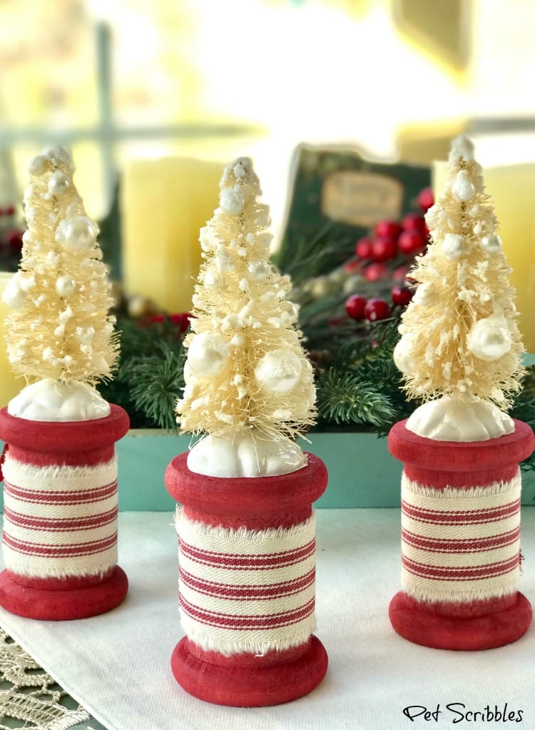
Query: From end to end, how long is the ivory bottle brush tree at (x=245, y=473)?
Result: Roughly 0.180 metres.
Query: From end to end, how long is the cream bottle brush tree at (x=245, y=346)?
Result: Roughly 0.104 metres.
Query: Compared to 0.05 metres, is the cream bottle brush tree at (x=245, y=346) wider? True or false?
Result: False.
